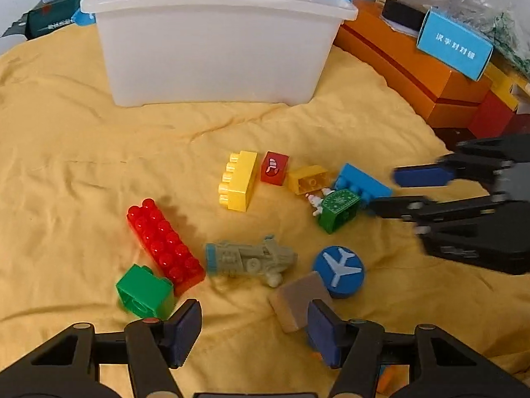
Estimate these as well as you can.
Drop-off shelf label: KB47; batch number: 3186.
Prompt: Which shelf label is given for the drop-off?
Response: The drop-off shelf label is KB47.

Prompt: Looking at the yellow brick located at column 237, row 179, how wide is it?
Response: ~27mm

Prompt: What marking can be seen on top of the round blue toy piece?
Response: It has a white airplane shape on it.

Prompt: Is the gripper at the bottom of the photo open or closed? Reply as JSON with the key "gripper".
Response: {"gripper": "open"}

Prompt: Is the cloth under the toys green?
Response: No, the cloth is a yellow-orange colour.

